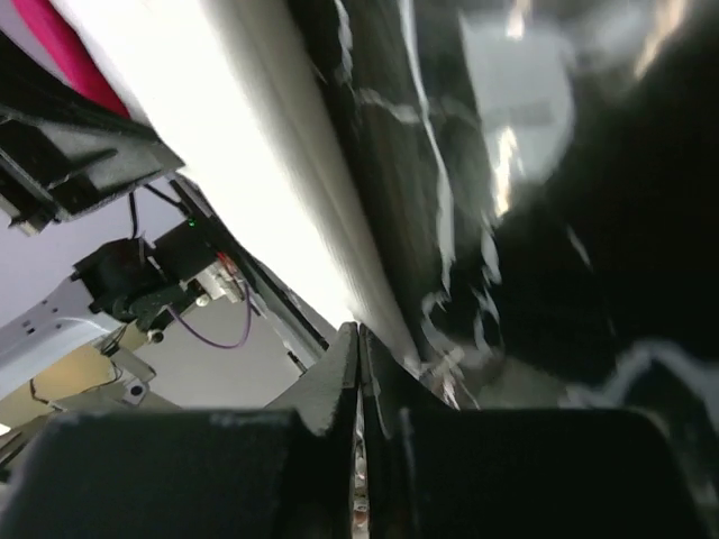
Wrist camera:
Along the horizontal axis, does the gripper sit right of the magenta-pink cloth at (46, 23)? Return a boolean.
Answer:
true
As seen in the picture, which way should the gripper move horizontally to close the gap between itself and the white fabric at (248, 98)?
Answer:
left
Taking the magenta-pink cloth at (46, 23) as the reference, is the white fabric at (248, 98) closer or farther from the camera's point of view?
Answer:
closer
